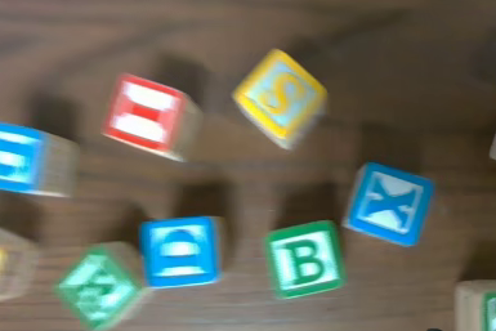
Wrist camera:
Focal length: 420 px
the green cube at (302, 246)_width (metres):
0.032
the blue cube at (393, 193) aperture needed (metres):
0.032
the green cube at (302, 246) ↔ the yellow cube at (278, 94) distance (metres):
0.067
